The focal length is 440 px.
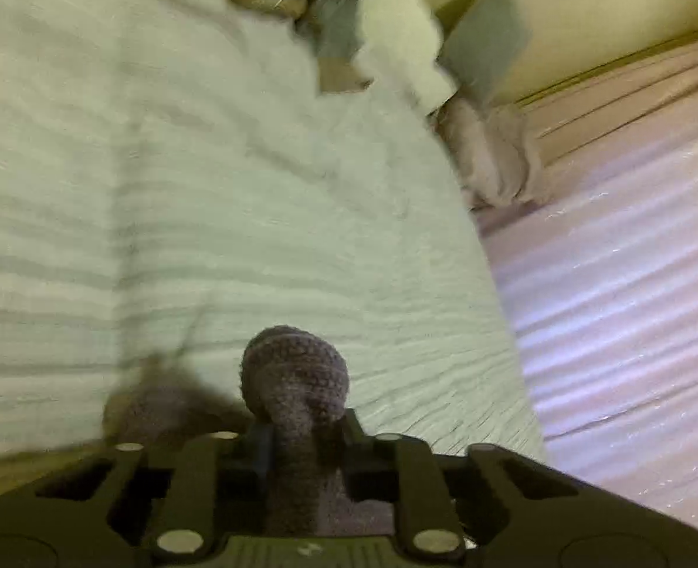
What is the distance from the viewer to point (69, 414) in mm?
123

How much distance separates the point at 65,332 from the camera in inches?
5.20

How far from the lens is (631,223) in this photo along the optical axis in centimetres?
155.2

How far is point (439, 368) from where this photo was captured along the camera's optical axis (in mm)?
522

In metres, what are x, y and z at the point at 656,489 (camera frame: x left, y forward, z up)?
(-1.298, 1.331, -0.804)

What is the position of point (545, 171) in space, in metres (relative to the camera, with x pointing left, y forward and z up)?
(-0.868, 1.749, 0.499)

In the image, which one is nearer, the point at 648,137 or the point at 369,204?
the point at 369,204

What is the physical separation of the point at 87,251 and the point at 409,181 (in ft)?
2.14

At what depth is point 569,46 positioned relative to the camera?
4.718 feet

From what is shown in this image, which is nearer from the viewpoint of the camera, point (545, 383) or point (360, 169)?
point (360, 169)

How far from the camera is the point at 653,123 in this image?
4.904 ft

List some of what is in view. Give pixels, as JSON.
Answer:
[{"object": "purple knit garment", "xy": [294, 387]}]

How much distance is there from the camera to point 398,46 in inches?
42.88

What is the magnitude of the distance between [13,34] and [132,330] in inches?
6.58

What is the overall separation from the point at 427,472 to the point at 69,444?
0.385 feet

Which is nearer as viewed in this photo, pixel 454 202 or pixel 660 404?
pixel 454 202

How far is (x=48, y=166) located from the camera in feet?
0.49

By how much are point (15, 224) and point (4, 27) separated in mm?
119
